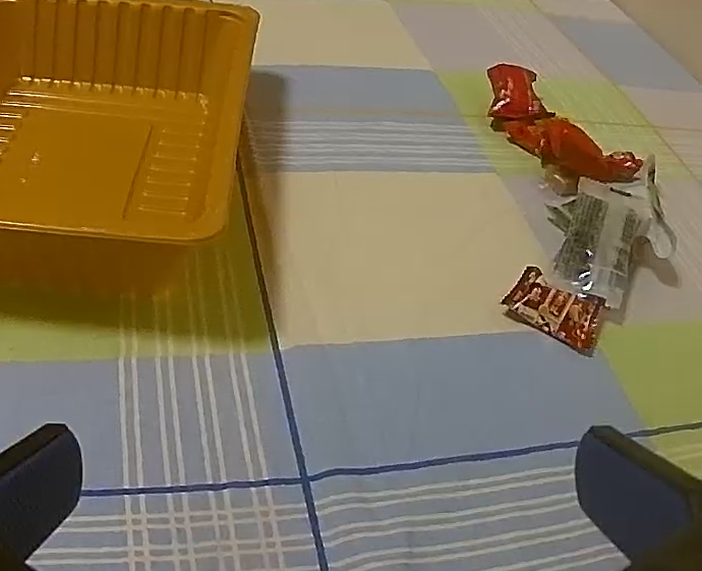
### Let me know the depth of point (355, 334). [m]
0.385 m

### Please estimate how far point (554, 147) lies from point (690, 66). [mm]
323 mm

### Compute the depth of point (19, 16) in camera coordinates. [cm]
49.4 cm

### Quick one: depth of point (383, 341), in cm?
38.5 cm

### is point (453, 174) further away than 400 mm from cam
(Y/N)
Y

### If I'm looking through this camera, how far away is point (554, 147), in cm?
49.5 cm

